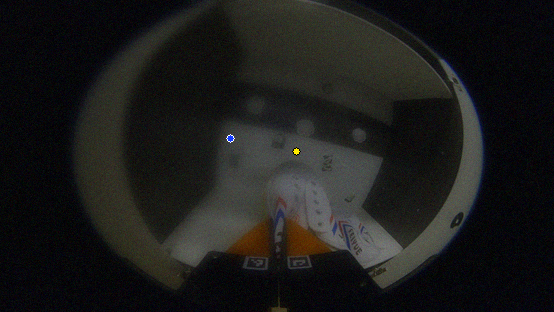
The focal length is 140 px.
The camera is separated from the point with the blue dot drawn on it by 320 mm.
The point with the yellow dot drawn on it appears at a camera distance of 330 mm.
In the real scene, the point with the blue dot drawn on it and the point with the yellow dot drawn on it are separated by 163 mm, point to point.
